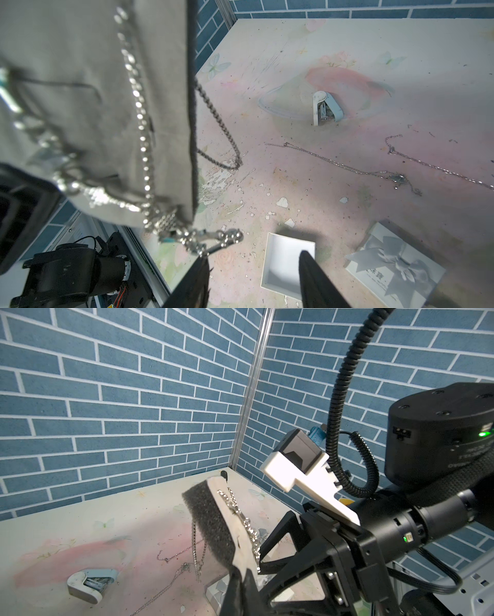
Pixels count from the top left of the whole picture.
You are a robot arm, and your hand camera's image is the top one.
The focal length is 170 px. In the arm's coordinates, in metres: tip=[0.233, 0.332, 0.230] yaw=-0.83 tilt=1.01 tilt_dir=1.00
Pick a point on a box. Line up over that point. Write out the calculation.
Box: pixel (289, 264)
Going straight down, the gripper lands at: (302, 260)
Gap right in the picture ≈ -0.022 m
Gap up in the picture ≈ -0.005 m
Picture right, in the arm's axes = (cos(yaw), sin(yaw)) = (cos(-0.83), sin(-0.83)) = (0.675, -0.738)
Picture up, in the arm's axes = (-sin(yaw), cos(yaw)) = (0.738, 0.675)
Move = gap right × picture right + gap up × picture up = -0.022 × (0.675, -0.738) + (-0.005) × (0.738, 0.675) = (-0.019, 0.013) m
New position = tip + move = (0.233, 0.332) + (-0.019, 0.013) = (0.214, 0.345) m
Distance to move = √((-0.019)² + 0.013²) = 0.023 m
Lined up before moving (within 0.02 m)? 0.023 ≥ 0.02, so no
